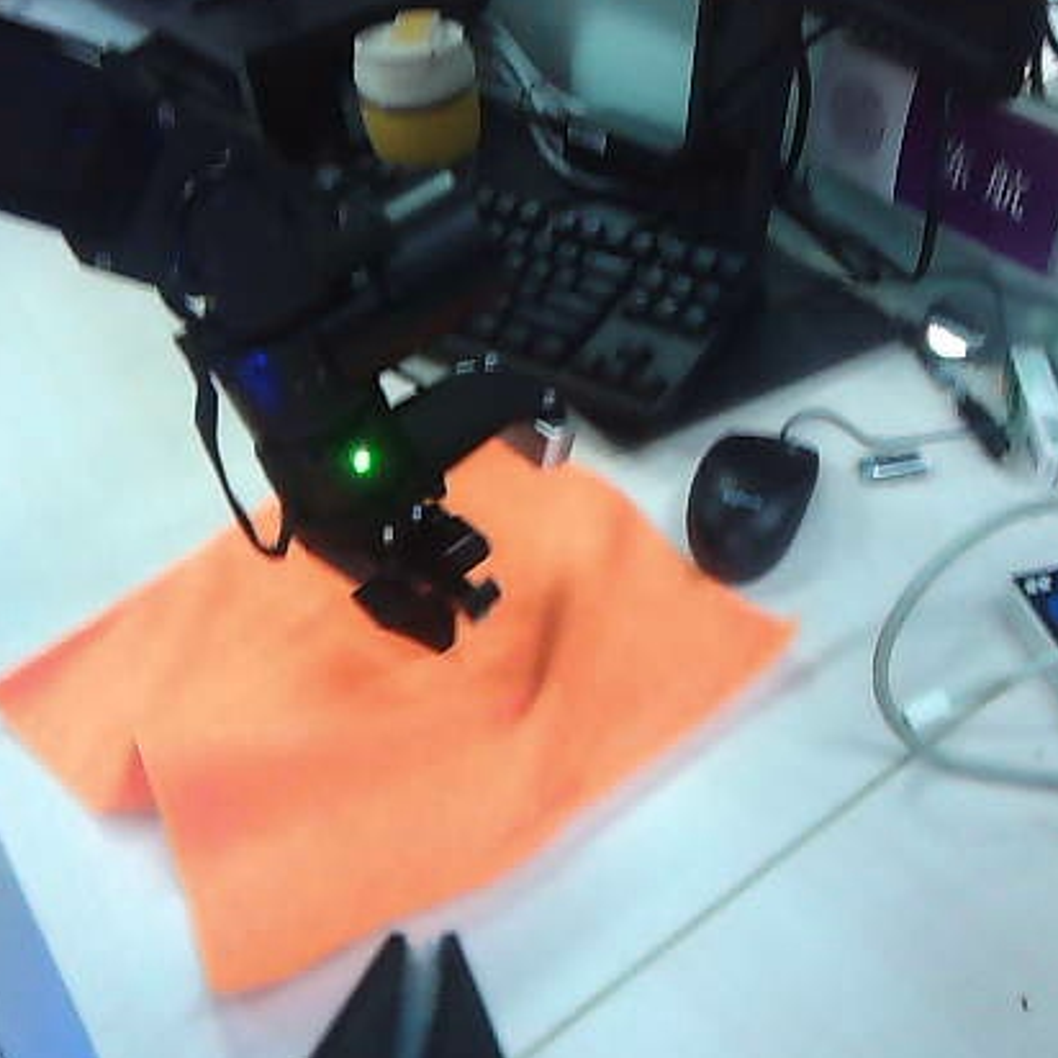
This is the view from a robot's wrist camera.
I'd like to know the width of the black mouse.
6.0 cm.
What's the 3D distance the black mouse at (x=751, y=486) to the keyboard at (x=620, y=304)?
15.8 cm.
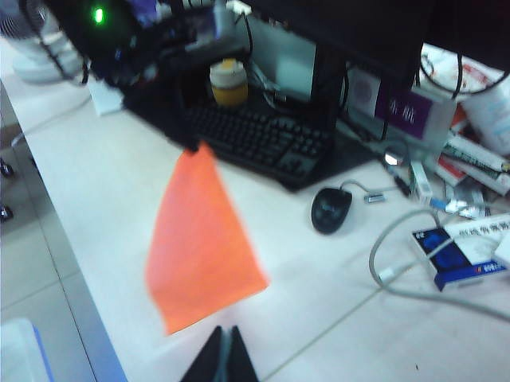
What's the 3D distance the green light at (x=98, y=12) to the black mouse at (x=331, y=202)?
44.2 cm.
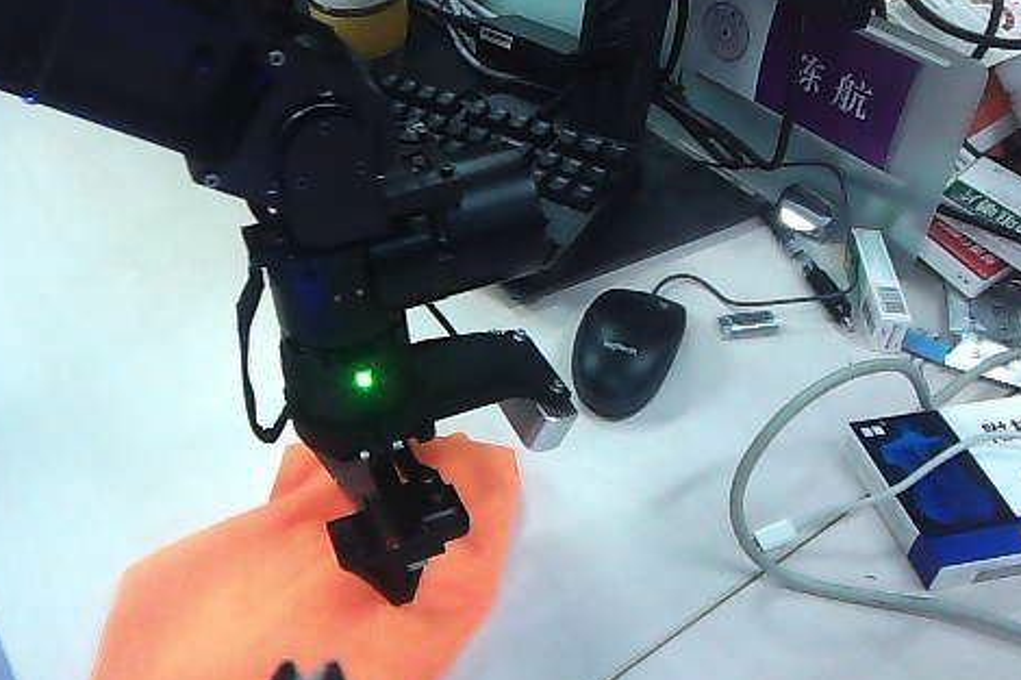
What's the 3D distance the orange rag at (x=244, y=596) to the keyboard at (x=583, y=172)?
37.3 cm.
